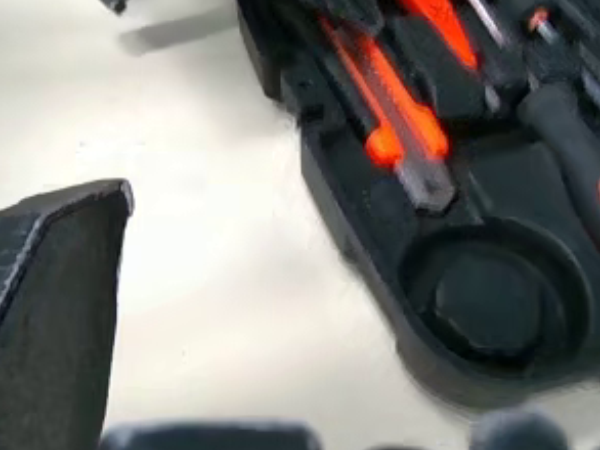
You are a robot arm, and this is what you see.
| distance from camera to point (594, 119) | 29.2cm |
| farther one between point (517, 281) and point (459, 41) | Point (459, 41) |
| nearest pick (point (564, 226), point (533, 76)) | Point (564, 226) |
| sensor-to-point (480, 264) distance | 25.1cm |
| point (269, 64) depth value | 29.0cm |
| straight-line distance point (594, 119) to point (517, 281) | 8.0cm |
